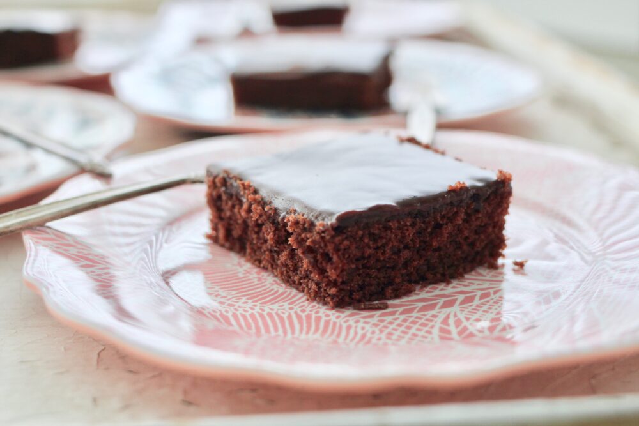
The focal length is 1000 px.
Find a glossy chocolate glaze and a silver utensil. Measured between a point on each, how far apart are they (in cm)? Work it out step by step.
Glossy chocolate glaze: at (358, 179), depth ≈ 27.6 cm
Silver utensil: at (422, 121), depth ≈ 35.2 cm
Gap across the image ≈ 3.4 cm
Depth gap = 35.2 - 27.6 = 7.6 cm
Total distance = √(gap across the image² + depth gap²) = √(3.4² + 7.6²) = 8.3 cm
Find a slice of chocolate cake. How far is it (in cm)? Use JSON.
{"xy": [358, 217], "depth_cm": 26.1}
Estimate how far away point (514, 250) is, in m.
0.287
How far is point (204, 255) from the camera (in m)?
0.288
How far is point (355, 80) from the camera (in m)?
0.402
